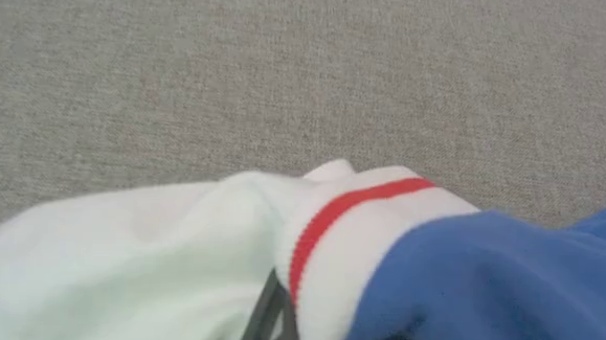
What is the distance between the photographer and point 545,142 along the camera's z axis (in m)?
0.196

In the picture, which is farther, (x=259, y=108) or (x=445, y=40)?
(x=445, y=40)

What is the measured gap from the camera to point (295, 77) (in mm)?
193

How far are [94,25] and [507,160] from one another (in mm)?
158

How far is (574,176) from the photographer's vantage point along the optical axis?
189 millimetres

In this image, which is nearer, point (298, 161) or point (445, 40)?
point (298, 161)

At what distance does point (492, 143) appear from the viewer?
0.192 m

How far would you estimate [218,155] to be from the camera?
0.168m

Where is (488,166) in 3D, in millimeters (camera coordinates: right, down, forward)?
(68, -1, 185)

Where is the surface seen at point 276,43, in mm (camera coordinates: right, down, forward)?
(-10, -49, 202)

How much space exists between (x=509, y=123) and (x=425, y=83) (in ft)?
0.121

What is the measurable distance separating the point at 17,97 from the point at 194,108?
0.054 meters

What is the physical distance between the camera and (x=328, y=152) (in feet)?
0.577

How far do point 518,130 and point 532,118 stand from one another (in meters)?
0.011

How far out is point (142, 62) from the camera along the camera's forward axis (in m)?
0.185

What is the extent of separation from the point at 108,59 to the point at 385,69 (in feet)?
0.333

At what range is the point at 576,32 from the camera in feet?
0.796

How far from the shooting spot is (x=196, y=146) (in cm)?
16.8

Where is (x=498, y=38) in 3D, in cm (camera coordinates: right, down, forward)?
(8.8, -6.0, 23.0)

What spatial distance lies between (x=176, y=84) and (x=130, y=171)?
38 mm
